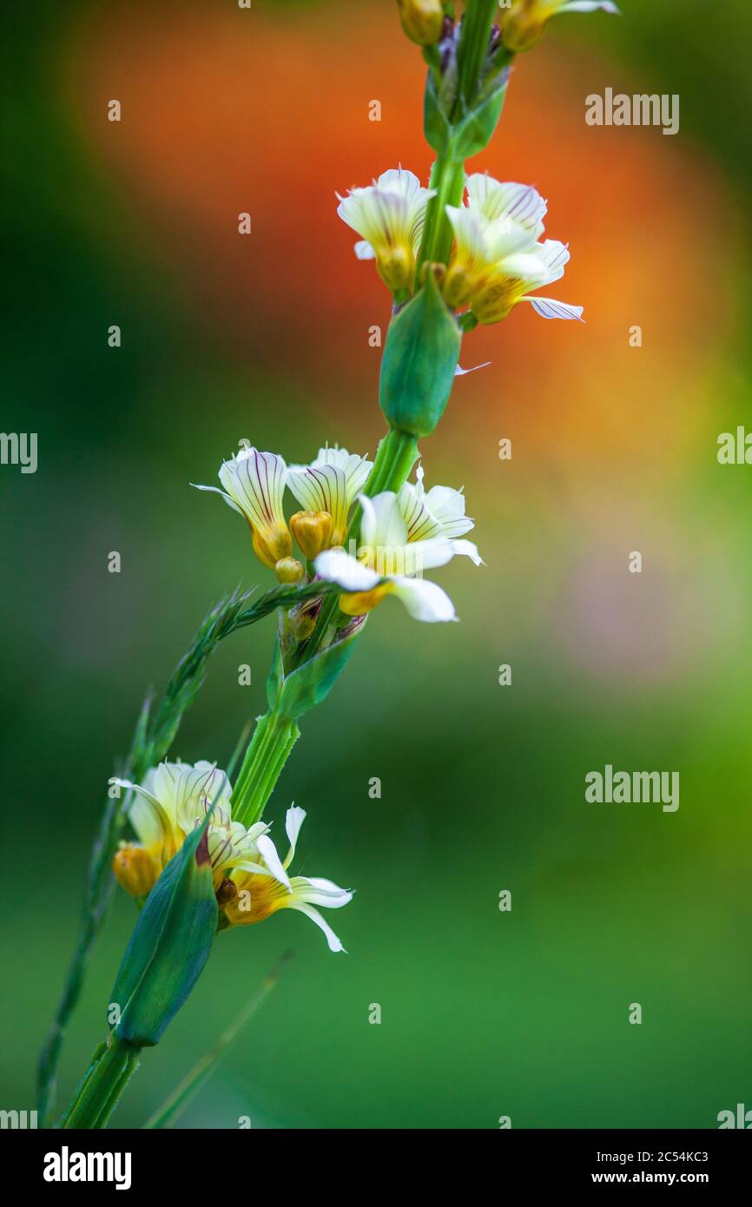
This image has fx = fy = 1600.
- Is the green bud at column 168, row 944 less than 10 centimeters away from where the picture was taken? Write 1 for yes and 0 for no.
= 0
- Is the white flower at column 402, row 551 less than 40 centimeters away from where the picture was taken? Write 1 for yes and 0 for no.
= 1
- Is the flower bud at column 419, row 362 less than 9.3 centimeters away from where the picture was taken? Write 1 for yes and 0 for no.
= 0
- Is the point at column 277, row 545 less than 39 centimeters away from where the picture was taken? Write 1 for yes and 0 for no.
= 1
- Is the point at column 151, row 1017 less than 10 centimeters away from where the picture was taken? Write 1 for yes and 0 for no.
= 0
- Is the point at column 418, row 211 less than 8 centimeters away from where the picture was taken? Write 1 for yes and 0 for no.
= 0
